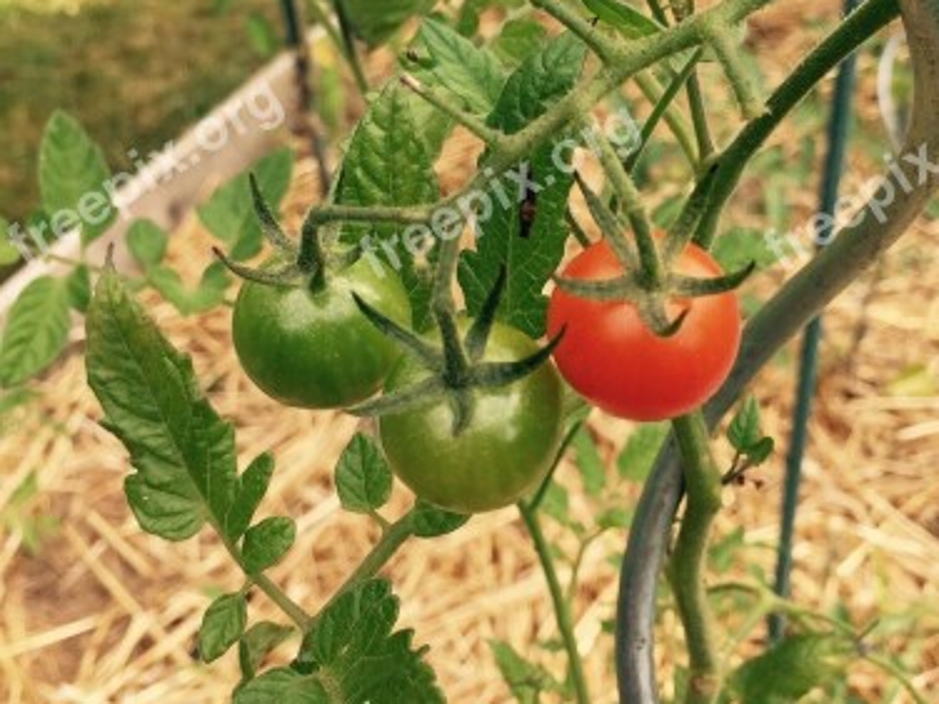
Query: Who is nearer to the camera, the red tomato at (635, 348) or point (211, 455)?
A) the red tomato at (635, 348)
B) point (211, 455)
Result: A)
Query: Who is nearer to the camera, the green tomato at (485, 440) or point (183, 478)?
A) the green tomato at (485, 440)
B) point (183, 478)
Result: A)
Query: Check: the tomato cluster at (513, 413) nearer than 90 cm to camera?
A) No
B) Yes
Result: B)
Query: For this image, is the tomato leaf at (525, 190) less than 50 cm away from the camera?
A) Yes
B) No
Result: A)
